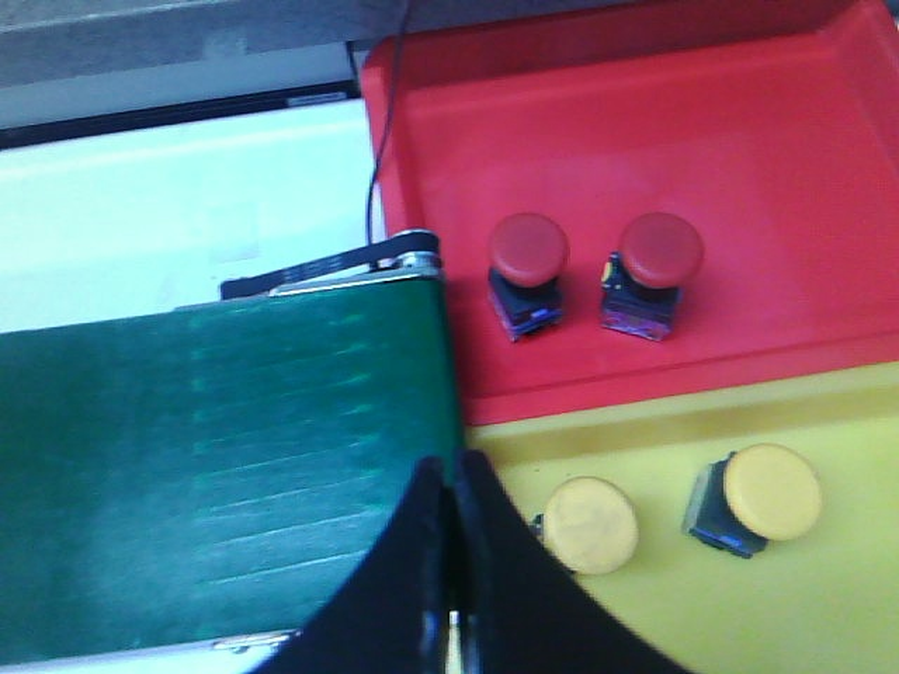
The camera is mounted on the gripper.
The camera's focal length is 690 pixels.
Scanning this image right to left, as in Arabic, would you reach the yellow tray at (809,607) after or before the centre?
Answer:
before
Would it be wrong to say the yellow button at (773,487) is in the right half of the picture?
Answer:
no
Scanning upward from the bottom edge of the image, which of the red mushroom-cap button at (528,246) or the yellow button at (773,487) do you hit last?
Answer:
the red mushroom-cap button
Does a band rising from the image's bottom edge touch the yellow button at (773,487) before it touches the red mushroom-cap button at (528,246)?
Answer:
yes
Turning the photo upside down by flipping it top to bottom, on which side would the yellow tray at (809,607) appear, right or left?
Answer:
right
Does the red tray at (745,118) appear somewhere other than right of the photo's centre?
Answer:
no
